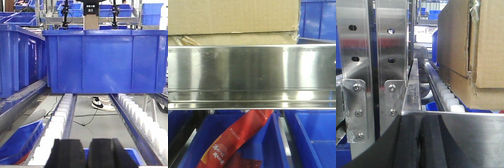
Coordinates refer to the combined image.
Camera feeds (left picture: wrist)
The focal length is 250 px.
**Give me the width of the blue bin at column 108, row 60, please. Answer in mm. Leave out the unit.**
175

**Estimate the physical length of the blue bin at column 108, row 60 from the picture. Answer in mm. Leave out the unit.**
328

